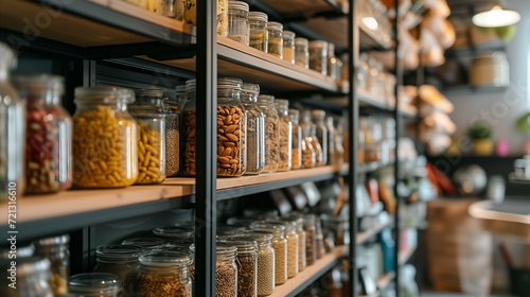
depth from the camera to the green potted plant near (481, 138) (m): 4.8
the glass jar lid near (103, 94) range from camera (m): 1.3
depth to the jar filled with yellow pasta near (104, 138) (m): 1.3
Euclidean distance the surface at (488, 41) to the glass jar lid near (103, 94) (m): 3.8
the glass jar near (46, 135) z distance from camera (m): 1.2
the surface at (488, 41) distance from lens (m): 4.7
